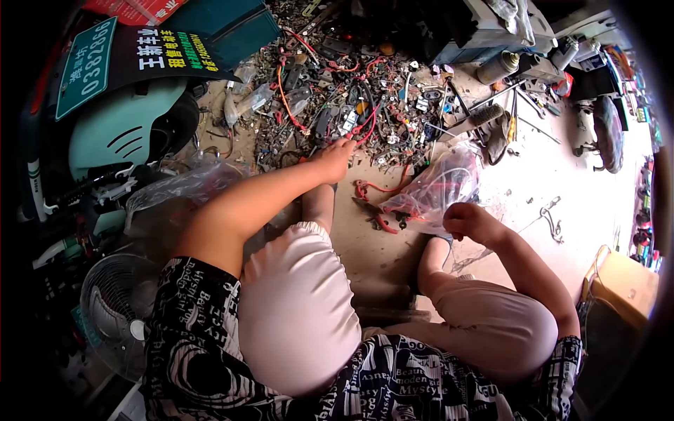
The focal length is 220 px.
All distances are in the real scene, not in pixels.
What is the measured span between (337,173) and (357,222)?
198mm

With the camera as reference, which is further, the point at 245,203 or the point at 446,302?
the point at 446,302

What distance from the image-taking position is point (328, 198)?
19.88 inches

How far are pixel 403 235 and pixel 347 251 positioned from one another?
0.532ft

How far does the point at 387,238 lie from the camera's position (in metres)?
0.58

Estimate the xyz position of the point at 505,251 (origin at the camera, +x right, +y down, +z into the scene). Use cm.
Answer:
(27.3, 8.2, 27.3)

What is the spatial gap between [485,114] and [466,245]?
1.292 ft

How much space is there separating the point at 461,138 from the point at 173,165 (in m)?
0.77

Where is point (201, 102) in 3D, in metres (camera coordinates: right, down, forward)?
(-0.442, -0.320, 0.534)

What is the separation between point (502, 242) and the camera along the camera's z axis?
27.4 centimetres

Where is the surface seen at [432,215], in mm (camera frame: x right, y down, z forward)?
(231, 32, 504)

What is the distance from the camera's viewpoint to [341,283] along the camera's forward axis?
21.8 centimetres

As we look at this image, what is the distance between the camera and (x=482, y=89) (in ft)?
1.58

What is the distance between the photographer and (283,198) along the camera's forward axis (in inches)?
12.30

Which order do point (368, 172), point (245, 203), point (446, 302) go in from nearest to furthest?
point (245, 203) → point (446, 302) → point (368, 172)

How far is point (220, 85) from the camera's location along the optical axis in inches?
20.52

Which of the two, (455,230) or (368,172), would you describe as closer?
(455,230)

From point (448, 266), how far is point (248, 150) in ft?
2.23

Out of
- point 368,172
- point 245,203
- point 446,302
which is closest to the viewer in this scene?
point 245,203

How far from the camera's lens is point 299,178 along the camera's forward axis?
338 millimetres

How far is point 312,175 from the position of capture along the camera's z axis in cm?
36.3

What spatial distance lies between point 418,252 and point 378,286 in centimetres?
15.7
